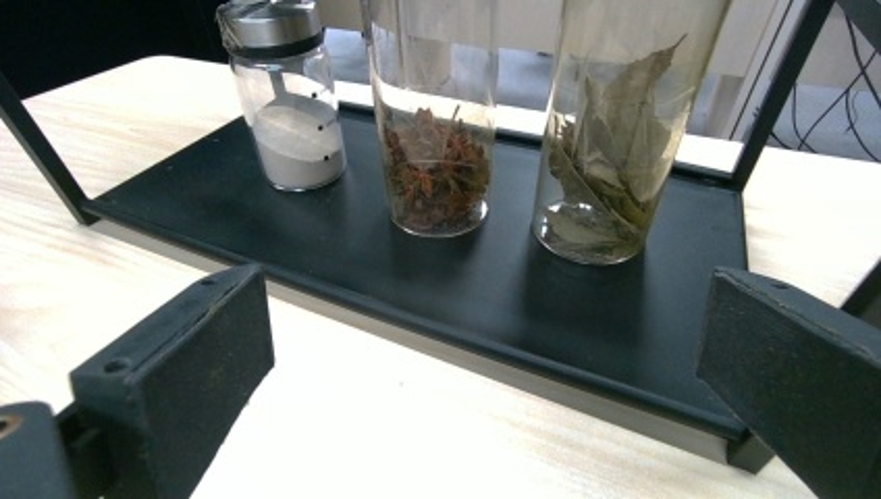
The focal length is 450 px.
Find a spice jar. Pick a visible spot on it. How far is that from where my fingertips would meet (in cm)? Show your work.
Where the fingertips would meet: pixel (475, 284), depth ≈ 11.2 cm
Spice jar: pixel (437, 125), depth ≈ 22.0 cm
Forward = object depth - fingertip depth = 22.0 - 11.2 = 10.8 cm
Right of the fingertips ≈ -1.0 cm
Down from the fingertips ≈ -6.9 cm
Total distance = sqrt(forward^2 + right^2 + down^2) = sqrt(10.8^2 + (-1.0)^2 + (-6.9)^2) = 12.9 cm
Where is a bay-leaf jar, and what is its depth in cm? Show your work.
Location: (611, 134)
Opposite edges: (547, 115), (683, 137)
Size in the image = sqrt((683 - 547)^2 + (137 - 115)^2) = 138 px
Actual size ≈ 6.1 cm
Depth = focal length * actual size / size in the image = 450 * 6.1 / 138 = 19.9 cm
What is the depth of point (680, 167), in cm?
30.9
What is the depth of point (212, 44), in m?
1.368
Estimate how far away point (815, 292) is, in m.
0.241
